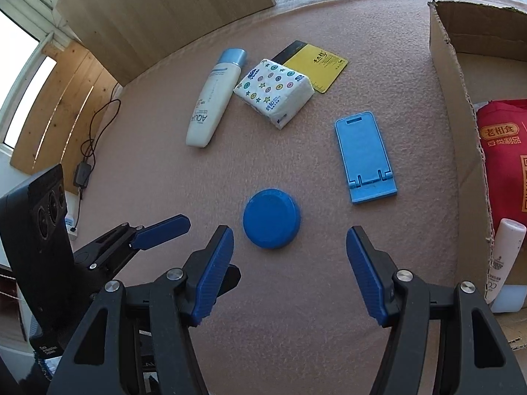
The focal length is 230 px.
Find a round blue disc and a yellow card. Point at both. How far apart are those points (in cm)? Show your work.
Round blue disc: at (272, 215), depth ≈ 18.1 cm
Yellow card: at (313, 61), depth ≈ 23.6 cm
Difference in the image plane ≈ 16.4 cm
Depth difference = 23.6 - 18.1 = 5.5 cm
Straight-line distance = √(difference in the image plane² + depth difference²) = √(16.4² + 5.5²) = 17.3 cm
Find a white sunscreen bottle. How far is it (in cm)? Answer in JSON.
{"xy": [216, 91], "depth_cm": 25.2}
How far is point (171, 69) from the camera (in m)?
0.40
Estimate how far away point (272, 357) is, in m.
0.15
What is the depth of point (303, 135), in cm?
21.0
